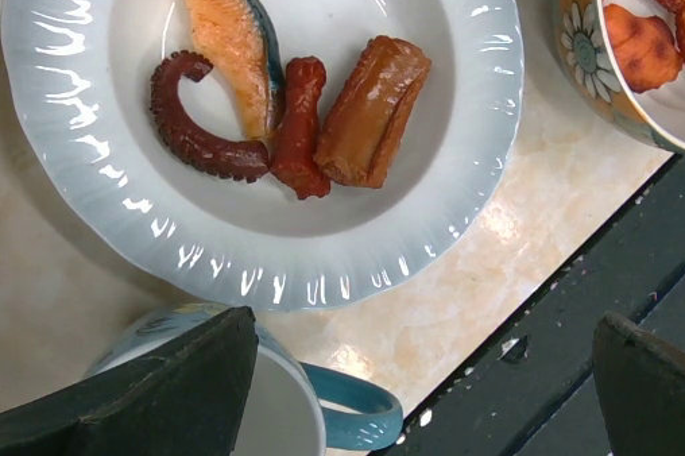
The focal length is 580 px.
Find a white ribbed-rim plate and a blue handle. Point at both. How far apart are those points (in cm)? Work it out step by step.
White ribbed-rim plate: at (242, 259), depth ≈ 24.6 cm
Blue handle: at (356, 406), depth ≈ 24.0 cm
Offset across the image ≈ 7.8 cm
Depth offset = 24.6 - 24.0 = 0.6 cm
Straight-line distance = sqrt(offset across the image^2 + depth offset^2) = sqrt(7.8^2 + 0.6^2) = 7.8 cm
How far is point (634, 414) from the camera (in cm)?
11.9
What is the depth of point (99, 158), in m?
0.222
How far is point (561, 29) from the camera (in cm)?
28.2
